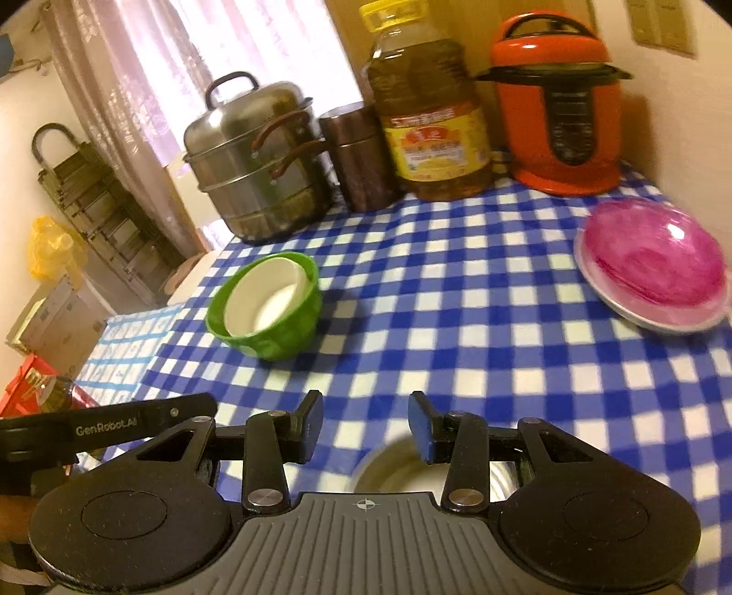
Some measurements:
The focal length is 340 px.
Determine the distance from point (601, 143) to point (535, 244). Measure in inches. Tell me briefly. Answer: Somewhere around 8 inches.
What depth would a depth sensor at the camera report for point (482, 325) in inches? Tell me briefly. Answer: It's about 14 inches away.
Find the depth of point (535, 244). Measure in inches. Tell me briefly. Answer: Somewhere near 16 inches.
Tell me the distance between point (644, 248) and point (437, 424). Measure in inches. Tell me briefly. Answer: Roughly 16 inches.
distance from camera to point (644, 248) in inches? Tell me briefly. Answer: Close to 12 inches.
What's the depth to point (312, 49) in inches? Tell me briefly. Answer: The depth is 45 inches.
